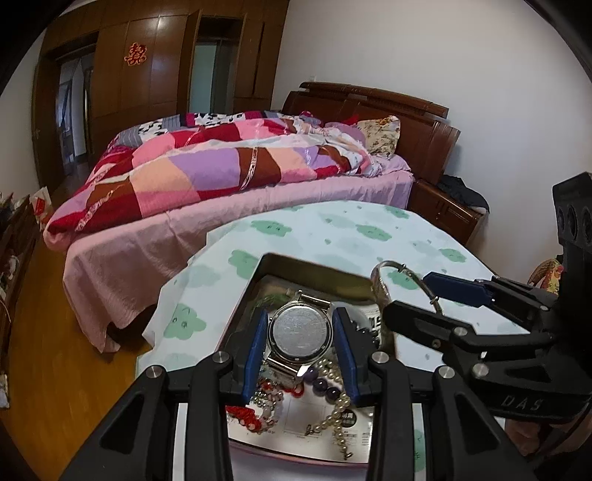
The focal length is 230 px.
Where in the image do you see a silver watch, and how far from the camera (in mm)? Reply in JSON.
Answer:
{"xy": [298, 329], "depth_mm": 115}

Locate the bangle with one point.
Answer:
(385, 273)

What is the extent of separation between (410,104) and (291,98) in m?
1.580

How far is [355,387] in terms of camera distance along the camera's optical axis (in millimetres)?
67

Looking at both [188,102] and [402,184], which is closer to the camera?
[402,184]

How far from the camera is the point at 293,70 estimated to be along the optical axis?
237.3cm

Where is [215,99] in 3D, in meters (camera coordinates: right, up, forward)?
(-1.330, 2.499, 2.854)

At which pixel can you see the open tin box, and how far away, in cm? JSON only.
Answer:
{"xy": [281, 261], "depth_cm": 26.1}

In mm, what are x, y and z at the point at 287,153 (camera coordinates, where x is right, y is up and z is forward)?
(-50, 460, 961)

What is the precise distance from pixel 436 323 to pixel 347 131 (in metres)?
1.597

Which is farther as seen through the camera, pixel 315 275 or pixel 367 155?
pixel 367 155

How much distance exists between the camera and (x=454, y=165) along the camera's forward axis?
4.484 ft

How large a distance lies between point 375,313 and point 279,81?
3.587 m

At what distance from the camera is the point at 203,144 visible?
84.1cm

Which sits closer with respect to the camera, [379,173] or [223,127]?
[223,127]

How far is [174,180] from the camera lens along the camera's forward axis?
0.635 meters

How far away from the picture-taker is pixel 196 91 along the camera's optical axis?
2.694 metres

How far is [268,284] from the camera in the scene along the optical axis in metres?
0.270

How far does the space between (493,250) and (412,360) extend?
5.735ft

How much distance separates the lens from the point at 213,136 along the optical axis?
35.44 inches
